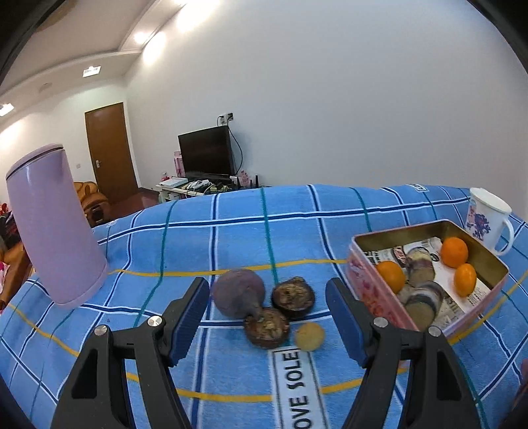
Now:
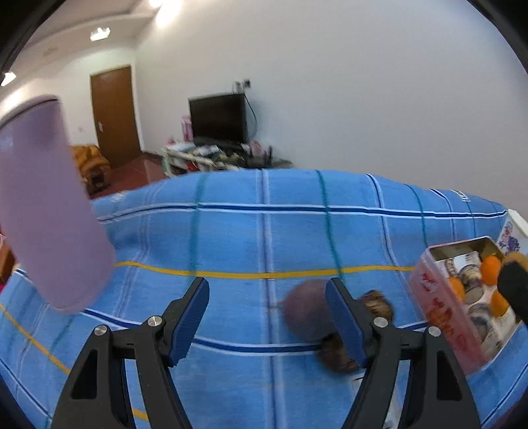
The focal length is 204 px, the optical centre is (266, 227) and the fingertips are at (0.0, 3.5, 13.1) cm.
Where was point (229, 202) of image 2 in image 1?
[190, 220]
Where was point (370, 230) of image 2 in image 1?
[306, 231]
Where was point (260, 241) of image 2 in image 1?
[211, 247]
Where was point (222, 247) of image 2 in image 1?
[183, 253]
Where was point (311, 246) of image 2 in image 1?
[251, 247]
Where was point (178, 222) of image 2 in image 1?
[152, 237]
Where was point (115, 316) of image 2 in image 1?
[105, 306]
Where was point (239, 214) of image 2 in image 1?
[196, 229]
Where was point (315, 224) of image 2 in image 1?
[256, 231]
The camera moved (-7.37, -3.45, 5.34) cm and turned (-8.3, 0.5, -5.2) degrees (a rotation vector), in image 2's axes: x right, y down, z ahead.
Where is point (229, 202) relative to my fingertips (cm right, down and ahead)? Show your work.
In image 1: (190, 220)
Lens distortion: too large to triangulate
Estimated depth: about 23.9 cm
Right of the camera = (x - centre x) * depth / focal length = (229 - 266) * 23.9 / 204 = -4.3 cm
Down from the camera = (y - centre y) * depth / focal length = (202 - 227) * 23.9 / 204 = -2.9 cm
From the fingertips = (right, down, depth) - fingertips = (-4.3, -2.9, 23.9) - (0.0, 3.5, 13.1) = (-4.3, -6.4, 10.8) cm
Between the fingers? no
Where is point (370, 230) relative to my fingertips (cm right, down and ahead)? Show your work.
In image 1: (306, 231)
Lens distortion: too large to triangulate
Estimated depth: about 23.3 cm
Right of the camera: about 13.2 cm
Down from the camera: about 0.4 cm
From the fingertips = (right, down, depth) - fingertips = (13.2, 0.4, 23.3) - (0.0, 3.5, 13.1) = (13.2, -3.1, 10.2) cm
Between the fingers? no
